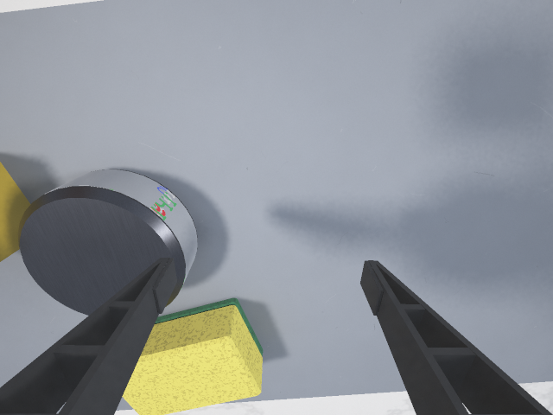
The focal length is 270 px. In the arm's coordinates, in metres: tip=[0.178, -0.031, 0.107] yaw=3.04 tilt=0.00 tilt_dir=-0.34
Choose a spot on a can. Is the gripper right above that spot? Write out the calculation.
Can: pixel (104, 236)
Spot straight below the gripper: (271, 202)
Offset right in the image ≈ -0.082 m
Offset up in the image ≈ -0.004 m
Image right, in the arm's axes = (cos(yaw), sin(yaw)) = (cos(3.04), sin(3.04)) = (-0.995, 0.101)
Image up, in the arm's axes = (-sin(yaw), cos(yaw)) = (-0.101, -0.995)
Move = offset right · image right + offset up · image up = -0.082 · (-0.995, 0.101) + (-0.004) · (-0.101, -0.995) = (0.082, -0.004) m
Goal = tip + move = (0.178, -0.031) + (0.082, -0.004) = (0.260, -0.035) m
Distance to move = √(0.082² + (-0.004)²) = 0.082 m
Lined up (within 0.02 m)? 0.082 ≥ 0.02, so no
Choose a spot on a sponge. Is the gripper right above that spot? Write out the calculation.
Sponge: pixel (197, 360)
Spot straight below the gripper: (271, 202)
Offset right in the image ≈ -0.046 m
Offset up in the image ≈ -0.095 m
Image right, in the arm's axes = (cos(yaw), sin(yaw)) = (cos(3.04), sin(3.04)) = (-0.995, 0.101)
Image up, in the arm's axes = (-sin(yaw), cos(yaw)) = (-0.101, -0.995)
Move = offset right · image right + offset up · image up = -0.046 · (-0.995, 0.101) + (-0.095) · (-0.101, -0.995) = (0.055, 0.090) m
Goal = tip + move = (0.178, -0.031) + (0.055, 0.090) = (0.233, 0.059) m
Distance to move = √(0.055² + 0.090²) = 0.105 m
Lined up (within 0.02 m)? 0.105 ≥ 0.02, so no
